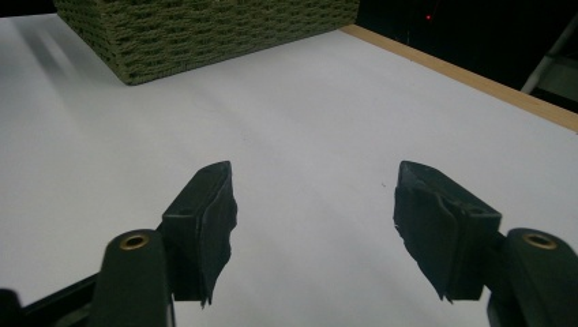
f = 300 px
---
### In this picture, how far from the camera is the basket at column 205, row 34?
0.328 metres

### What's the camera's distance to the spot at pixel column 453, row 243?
0.071 metres

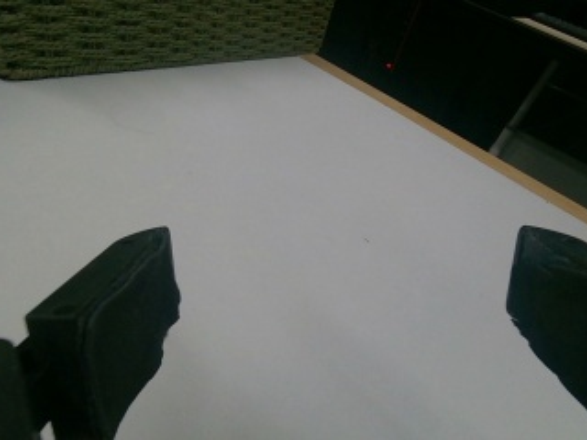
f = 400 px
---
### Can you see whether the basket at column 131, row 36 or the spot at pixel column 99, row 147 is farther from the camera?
The basket at column 131, row 36

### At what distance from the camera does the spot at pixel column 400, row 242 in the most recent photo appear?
0.260 metres

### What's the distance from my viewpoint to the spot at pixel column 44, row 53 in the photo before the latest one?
0.342 metres

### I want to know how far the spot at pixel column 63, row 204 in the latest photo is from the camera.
0.206 metres

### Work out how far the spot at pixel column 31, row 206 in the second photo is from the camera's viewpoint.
0.199 metres

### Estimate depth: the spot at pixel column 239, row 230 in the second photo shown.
0.227 metres

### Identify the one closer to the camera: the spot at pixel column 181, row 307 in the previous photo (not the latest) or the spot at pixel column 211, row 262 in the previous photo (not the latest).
The spot at pixel column 211, row 262 in the previous photo (not the latest)

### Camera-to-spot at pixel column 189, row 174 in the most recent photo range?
0.252 metres

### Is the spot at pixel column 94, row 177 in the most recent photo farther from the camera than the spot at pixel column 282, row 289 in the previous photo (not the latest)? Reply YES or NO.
YES

